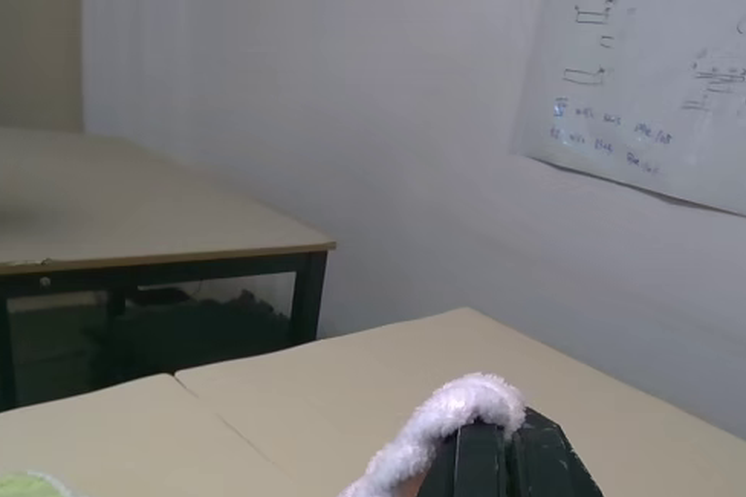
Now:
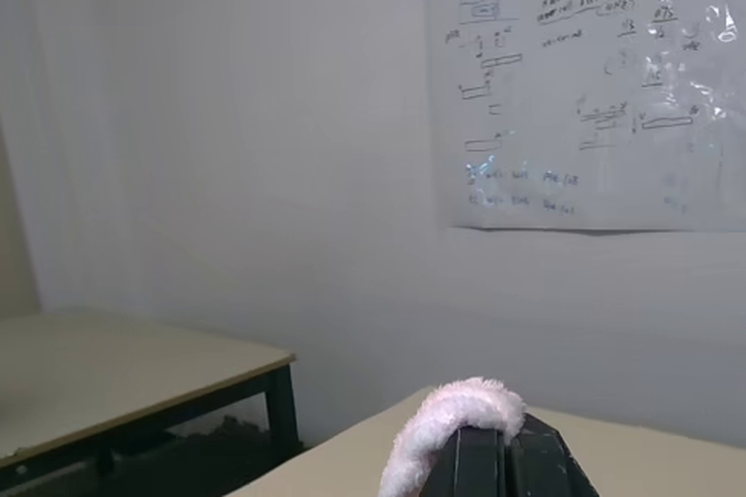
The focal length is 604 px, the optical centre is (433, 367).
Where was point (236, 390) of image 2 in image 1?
[268, 262]
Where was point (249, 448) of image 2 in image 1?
[264, 325]
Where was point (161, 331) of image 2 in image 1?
[203, 185]
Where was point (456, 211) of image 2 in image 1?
[534, 140]
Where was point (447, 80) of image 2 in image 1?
out of view
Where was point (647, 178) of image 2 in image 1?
[744, 156]
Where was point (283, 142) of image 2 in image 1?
[374, 21]
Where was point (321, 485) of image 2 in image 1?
[340, 373]
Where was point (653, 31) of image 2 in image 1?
out of view
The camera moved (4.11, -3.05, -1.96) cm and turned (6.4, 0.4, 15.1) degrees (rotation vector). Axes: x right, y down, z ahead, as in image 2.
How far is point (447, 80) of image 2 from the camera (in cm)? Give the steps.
In image 1: out of view, so can't triangulate
Depth by eye ≈ 124.5 cm
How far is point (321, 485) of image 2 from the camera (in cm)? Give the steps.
In image 1: (340, 373)
Lens distortion: small
With the camera's turn undone = (340, 373) rotated by (-6.4, -0.4, -15.1) degrees = (349, 465)
Disparity in x = 349 − 321 = 28 px
Pixels from centre = 349 − 433 = -84 px
Depth = (focal length × move right − pixels from centre × move ahead) / disparity = (604 × 4.11 − (-84) × (-1.96)) / 28 = (2482.44 − 164.64) / 28 = 2317.8 / 28 = 82.8 cm
